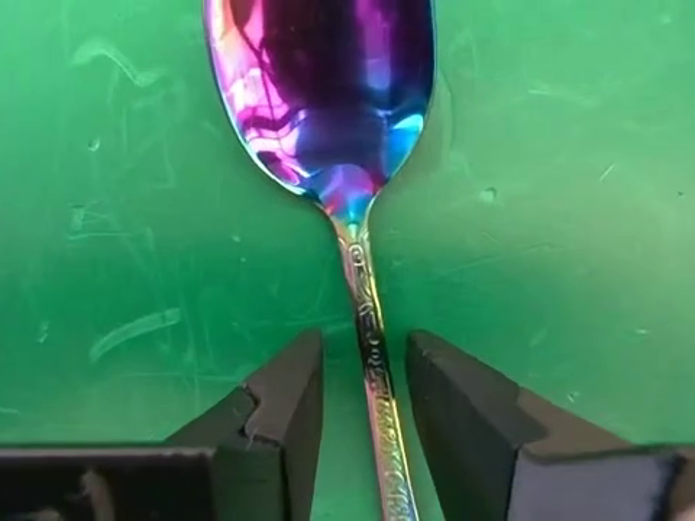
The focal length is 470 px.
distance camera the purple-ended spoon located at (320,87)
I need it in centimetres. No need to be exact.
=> 10 centimetres.
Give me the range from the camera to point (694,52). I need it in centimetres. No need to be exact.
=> 11 centimetres.
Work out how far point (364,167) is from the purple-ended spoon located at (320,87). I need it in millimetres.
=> 19 millimetres.
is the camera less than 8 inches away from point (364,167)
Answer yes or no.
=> Yes.
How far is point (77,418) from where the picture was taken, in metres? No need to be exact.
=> 0.11 metres.
